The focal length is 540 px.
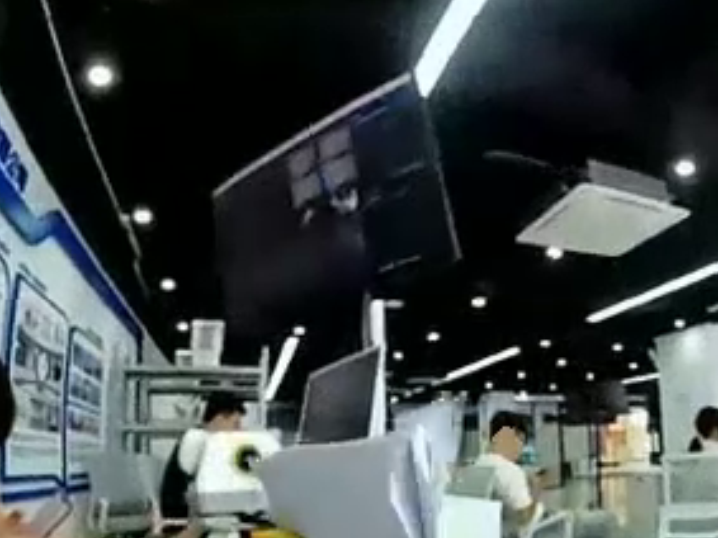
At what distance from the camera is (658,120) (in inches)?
107.50

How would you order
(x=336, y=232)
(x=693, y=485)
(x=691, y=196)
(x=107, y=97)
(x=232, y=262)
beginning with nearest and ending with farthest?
(x=336, y=232), (x=232, y=262), (x=693, y=485), (x=107, y=97), (x=691, y=196)

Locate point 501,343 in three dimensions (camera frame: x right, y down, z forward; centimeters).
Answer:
(148.6, 76.7, 542.7)

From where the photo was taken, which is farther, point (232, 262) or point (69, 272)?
point (69, 272)

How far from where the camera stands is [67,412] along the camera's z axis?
316.7cm

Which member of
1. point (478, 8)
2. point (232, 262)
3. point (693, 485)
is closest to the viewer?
point (232, 262)

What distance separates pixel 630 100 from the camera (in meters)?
2.639

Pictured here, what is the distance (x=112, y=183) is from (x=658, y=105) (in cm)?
358.7

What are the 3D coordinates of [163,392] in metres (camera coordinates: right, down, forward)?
(-2.100, 1.208, 5.315)

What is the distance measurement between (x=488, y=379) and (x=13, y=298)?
4555 mm

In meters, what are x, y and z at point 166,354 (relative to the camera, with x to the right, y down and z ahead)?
(-2.285, 0.904, 5.969)

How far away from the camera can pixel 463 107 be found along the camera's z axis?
290.0 cm

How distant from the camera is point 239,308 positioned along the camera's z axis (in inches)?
46.48

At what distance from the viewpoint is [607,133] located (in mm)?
2926

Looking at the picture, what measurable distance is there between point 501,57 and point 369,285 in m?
2.047

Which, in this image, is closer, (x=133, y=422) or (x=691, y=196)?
(x=691, y=196)

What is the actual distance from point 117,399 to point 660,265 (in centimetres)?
516.2

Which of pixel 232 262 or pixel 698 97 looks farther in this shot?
pixel 698 97

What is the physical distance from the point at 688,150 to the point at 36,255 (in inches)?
156.34

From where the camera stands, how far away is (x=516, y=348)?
536.8 centimetres

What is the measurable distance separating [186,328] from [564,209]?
4.522 metres

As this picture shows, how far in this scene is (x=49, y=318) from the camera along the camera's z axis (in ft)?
9.656

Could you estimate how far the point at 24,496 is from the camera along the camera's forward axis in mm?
2302
